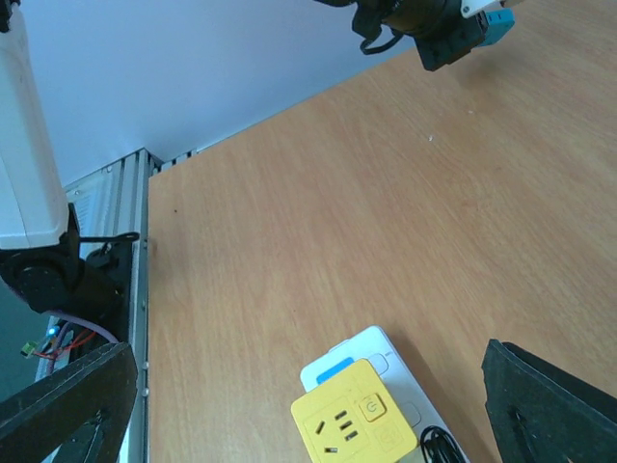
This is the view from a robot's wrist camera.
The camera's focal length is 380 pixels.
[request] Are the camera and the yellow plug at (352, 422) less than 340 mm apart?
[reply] Yes.
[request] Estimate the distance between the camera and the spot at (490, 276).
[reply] 333 mm.
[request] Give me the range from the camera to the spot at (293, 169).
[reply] 510 mm.
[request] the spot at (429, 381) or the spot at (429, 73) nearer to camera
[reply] The spot at (429, 381).
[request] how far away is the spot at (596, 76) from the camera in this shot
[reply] 424 mm.
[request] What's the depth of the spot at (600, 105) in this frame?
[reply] 399 mm.
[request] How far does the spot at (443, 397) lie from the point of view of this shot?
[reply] 290 mm.
